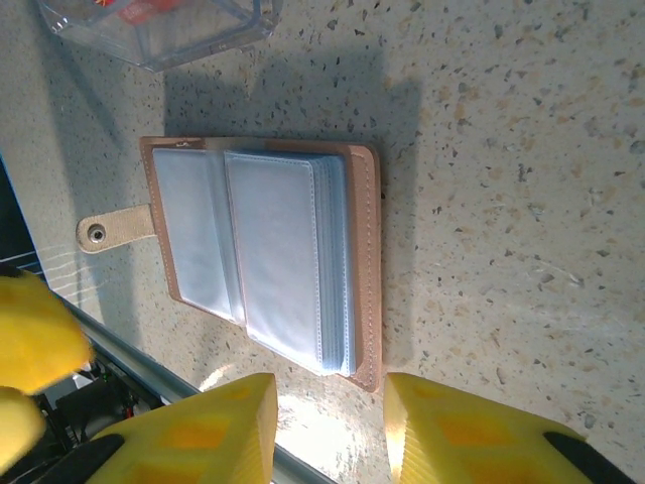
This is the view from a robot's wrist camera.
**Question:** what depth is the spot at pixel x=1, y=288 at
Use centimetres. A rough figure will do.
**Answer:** I'd estimate 12 centimetres.

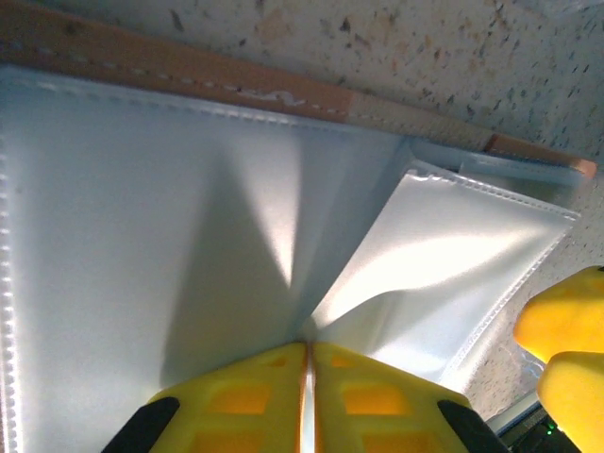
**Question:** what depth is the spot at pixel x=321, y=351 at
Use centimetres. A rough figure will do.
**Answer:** I'd estimate 8 centimetres.

